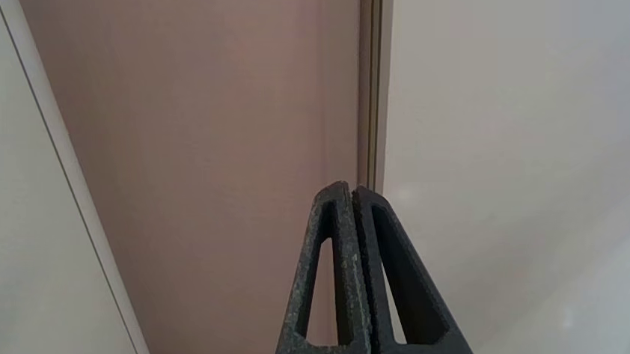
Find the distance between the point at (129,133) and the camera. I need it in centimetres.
51.5 cm
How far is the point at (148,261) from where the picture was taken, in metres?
0.606 m
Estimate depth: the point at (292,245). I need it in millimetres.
590 mm
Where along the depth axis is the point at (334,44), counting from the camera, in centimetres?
46.5 cm
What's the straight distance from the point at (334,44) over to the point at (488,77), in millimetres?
142 mm
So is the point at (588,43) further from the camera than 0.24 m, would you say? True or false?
True
